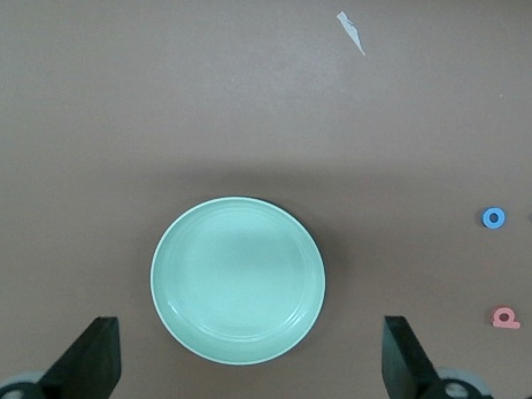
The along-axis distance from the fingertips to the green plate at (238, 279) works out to fourteen inches.
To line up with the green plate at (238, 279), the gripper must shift left.
